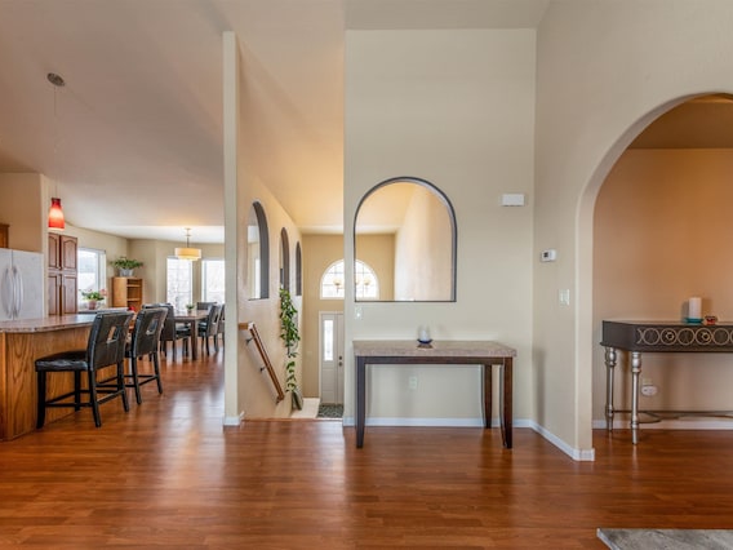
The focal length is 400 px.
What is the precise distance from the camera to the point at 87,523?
205 centimetres

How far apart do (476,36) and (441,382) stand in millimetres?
3010

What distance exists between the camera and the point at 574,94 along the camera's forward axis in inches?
116

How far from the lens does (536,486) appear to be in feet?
8.05

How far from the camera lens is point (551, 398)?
320cm

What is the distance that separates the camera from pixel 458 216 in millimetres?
3535

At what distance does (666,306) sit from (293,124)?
3.97 meters

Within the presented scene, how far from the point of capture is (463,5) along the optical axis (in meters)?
3.25

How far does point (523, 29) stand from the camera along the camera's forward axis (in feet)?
11.4

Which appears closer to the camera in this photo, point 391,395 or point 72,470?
point 72,470

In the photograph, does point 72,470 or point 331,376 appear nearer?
point 72,470

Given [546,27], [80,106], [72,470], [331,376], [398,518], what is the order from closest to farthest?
[398,518]
[72,470]
[546,27]
[80,106]
[331,376]

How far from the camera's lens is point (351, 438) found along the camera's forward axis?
320 centimetres

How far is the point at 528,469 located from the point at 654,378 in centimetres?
164

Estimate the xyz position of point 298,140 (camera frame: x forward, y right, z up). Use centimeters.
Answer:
(469, -79, 157)

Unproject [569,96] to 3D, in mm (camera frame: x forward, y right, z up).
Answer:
(3002, 1507, 1325)

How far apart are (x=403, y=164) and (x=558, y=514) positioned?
271 centimetres

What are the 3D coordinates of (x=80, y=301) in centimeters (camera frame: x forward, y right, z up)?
(853, -607, -56)

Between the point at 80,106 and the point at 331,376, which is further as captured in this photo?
the point at 331,376

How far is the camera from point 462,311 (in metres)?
3.54

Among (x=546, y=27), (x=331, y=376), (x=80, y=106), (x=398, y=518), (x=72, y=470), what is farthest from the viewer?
(x=331, y=376)

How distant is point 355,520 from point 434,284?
2897mm

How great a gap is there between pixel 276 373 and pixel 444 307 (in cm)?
346
